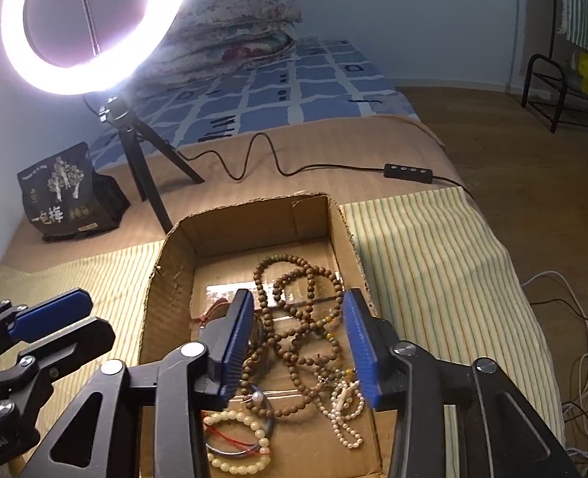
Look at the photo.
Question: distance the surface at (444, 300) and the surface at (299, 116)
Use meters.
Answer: 0.471m

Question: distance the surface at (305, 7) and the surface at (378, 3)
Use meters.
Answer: 0.391m

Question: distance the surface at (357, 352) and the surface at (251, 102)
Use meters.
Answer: 0.716m

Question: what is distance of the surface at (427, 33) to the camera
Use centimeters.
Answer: 111.5cm

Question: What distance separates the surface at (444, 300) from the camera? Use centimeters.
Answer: 23.2cm

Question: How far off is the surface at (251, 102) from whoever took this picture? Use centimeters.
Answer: 66.9cm

